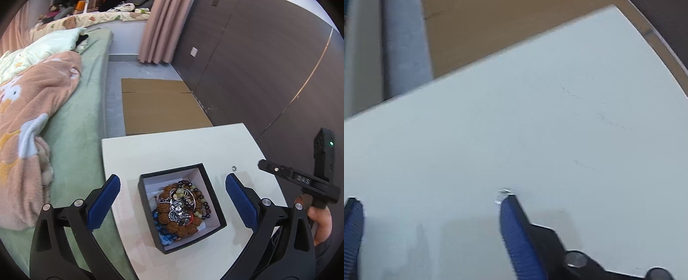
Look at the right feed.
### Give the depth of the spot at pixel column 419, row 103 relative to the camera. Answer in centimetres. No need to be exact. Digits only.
28

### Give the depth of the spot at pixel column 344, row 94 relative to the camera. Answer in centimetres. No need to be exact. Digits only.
57

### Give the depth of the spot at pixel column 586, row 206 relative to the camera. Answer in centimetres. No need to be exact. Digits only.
20

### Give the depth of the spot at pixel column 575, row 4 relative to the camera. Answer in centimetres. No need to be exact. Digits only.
92

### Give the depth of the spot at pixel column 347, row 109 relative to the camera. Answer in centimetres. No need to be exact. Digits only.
56

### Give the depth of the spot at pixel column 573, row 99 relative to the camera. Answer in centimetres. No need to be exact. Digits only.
24

